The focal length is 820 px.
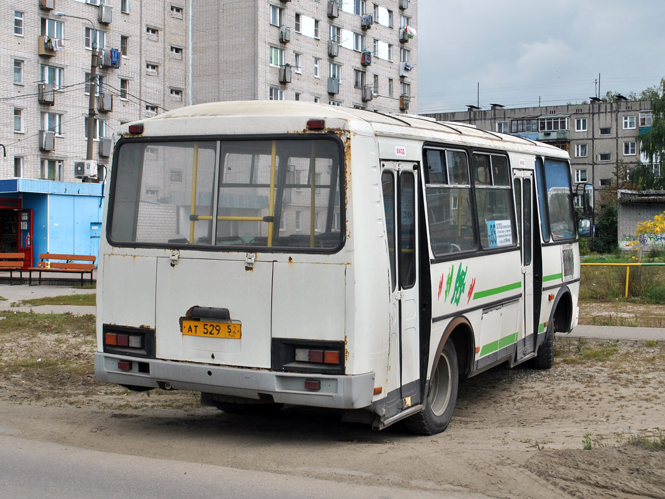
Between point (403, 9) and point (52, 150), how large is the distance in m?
32.1

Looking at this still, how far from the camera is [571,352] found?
12127mm

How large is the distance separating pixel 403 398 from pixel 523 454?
114 centimetres

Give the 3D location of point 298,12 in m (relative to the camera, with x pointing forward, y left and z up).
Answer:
(55.05, 2.27, 15.97)

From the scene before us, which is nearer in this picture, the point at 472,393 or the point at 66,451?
the point at 66,451

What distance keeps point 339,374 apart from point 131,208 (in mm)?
2344

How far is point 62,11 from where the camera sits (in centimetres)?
4547

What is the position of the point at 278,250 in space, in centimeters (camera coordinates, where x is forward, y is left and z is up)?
(627, 41, 0)

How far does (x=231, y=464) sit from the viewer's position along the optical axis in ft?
19.6

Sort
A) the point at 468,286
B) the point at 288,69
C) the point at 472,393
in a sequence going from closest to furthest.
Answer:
the point at 468,286
the point at 472,393
the point at 288,69

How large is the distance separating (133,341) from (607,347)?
26.2 ft

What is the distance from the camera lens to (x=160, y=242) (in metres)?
6.73

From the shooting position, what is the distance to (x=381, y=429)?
22.1ft

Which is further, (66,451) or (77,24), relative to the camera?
(77,24)

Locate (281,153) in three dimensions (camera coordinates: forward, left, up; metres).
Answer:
(6.34, 0.40, 0.74)

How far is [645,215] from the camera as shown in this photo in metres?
53.8

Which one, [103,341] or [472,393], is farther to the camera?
[472,393]

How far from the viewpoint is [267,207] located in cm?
636

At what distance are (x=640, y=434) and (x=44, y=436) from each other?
5056 mm

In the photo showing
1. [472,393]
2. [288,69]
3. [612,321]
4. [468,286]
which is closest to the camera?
[468,286]

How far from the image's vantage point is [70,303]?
17.8 metres

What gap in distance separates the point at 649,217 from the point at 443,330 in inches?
1973

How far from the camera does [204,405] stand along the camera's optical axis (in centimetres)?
760
